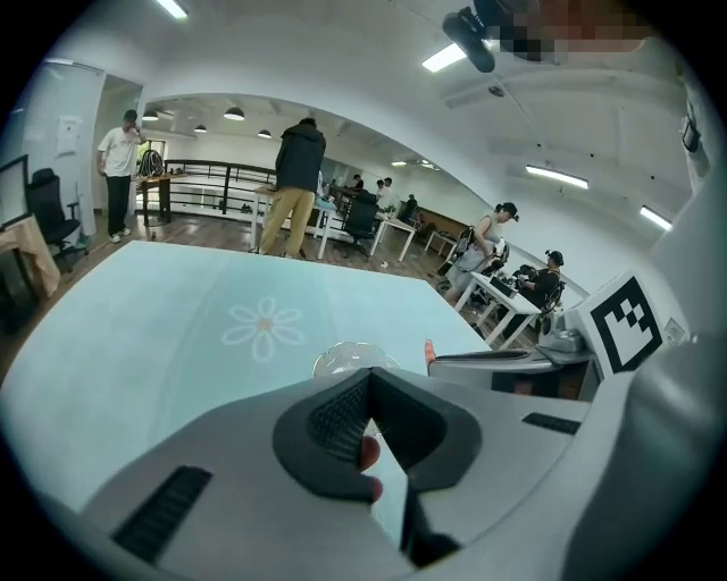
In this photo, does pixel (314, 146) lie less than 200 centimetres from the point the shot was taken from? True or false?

true

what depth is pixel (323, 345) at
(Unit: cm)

30.7

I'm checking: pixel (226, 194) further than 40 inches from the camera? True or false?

true

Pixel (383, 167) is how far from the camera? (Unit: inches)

192.9

